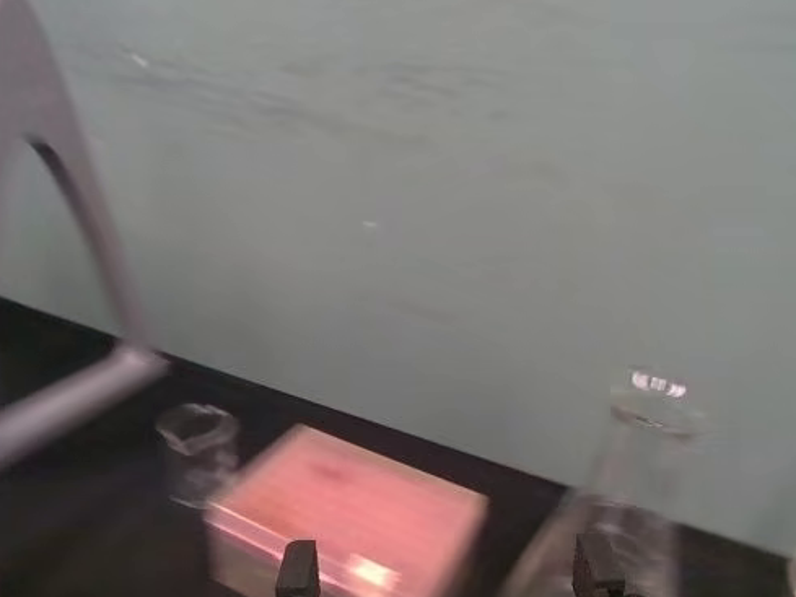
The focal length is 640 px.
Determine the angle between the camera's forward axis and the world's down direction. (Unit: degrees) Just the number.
66
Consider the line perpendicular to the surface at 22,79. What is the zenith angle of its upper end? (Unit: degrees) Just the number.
89
